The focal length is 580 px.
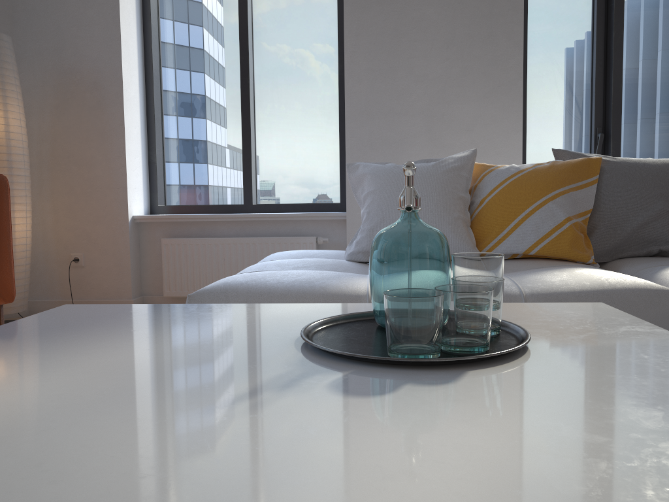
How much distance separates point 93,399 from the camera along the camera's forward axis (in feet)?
1.98

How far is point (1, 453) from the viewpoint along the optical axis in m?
0.47

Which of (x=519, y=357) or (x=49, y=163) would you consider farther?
(x=49, y=163)

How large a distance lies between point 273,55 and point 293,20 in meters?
0.26

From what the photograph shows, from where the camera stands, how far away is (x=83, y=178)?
345 centimetres

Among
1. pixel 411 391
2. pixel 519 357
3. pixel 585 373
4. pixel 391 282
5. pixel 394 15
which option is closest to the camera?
pixel 411 391

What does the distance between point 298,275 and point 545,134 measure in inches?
102

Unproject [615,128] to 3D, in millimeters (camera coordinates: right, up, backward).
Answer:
(1723, 752, -3557)

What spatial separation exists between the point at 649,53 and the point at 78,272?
377 cm

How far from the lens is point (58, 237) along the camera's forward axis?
349 cm

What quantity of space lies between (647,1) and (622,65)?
0.47 metres

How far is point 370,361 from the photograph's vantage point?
718mm

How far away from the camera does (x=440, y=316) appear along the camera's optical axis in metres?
0.72

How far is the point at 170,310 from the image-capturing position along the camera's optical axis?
3.68ft

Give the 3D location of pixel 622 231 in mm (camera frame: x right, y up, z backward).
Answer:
(1051, 73, -2111)

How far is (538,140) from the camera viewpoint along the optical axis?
3.71 m

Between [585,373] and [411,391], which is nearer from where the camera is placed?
[411,391]

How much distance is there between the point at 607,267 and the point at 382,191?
2.84 feet

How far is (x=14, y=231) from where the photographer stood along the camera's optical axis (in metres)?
3.00

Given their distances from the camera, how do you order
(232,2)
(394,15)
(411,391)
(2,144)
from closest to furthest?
1. (411,391)
2. (2,144)
3. (394,15)
4. (232,2)

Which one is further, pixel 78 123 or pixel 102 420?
pixel 78 123

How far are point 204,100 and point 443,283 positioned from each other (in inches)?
130

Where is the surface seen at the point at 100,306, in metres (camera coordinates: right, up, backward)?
(-0.47, -0.11, -1.17)
